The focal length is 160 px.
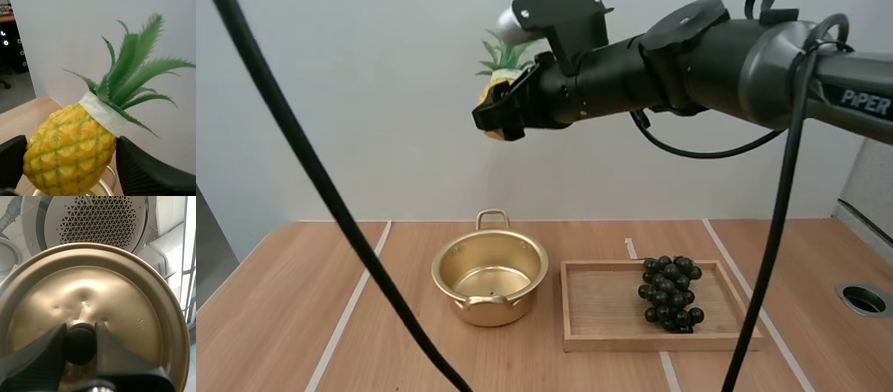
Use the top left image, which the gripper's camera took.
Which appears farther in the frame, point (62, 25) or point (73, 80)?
point (73, 80)

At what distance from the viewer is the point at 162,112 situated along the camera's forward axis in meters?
0.303

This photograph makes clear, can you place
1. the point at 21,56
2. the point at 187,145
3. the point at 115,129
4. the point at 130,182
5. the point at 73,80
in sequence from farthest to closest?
1. the point at 21,56
2. the point at 73,80
3. the point at 187,145
4. the point at 115,129
5. the point at 130,182

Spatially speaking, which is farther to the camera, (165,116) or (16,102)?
(16,102)

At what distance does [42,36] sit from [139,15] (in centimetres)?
34.5

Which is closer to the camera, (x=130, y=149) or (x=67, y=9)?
(x=130, y=149)

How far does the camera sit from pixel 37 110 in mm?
582

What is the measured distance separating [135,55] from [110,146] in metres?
0.058

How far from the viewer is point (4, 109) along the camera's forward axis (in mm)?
1516

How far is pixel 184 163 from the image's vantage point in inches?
12.54

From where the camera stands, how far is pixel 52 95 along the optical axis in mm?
642

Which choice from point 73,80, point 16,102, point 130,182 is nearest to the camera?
point 130,182

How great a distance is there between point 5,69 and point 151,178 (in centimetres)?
250.9

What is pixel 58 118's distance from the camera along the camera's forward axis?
101 mm

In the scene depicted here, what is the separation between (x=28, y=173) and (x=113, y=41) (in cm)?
27.3

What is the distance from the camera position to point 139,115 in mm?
347

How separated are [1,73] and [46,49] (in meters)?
1.933

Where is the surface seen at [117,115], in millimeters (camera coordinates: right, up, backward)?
(12, -11, -103)

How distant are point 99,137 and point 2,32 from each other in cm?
221.6

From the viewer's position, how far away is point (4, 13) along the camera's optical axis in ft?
5.933

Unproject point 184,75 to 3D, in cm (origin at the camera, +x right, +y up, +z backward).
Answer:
(13.0, 3.4, -24.5)

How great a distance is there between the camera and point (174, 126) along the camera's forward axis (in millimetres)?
296

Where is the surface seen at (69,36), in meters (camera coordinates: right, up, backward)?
(-0.071, 0.153, -0.395)
